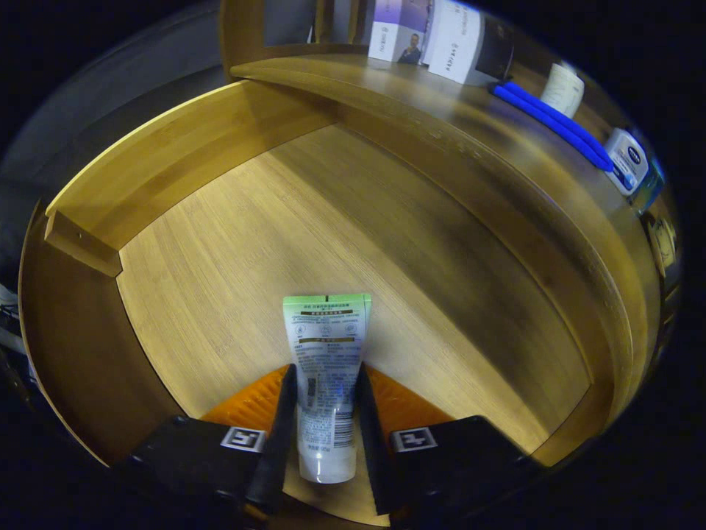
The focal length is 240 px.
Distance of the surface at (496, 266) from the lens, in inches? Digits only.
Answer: 7.1
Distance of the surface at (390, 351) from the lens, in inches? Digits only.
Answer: 5.8
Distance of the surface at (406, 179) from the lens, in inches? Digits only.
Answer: 8.0
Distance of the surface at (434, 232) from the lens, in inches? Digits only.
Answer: 7.3
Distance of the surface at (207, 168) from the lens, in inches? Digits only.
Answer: 6.7
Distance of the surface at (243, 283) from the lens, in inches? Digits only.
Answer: 6.0
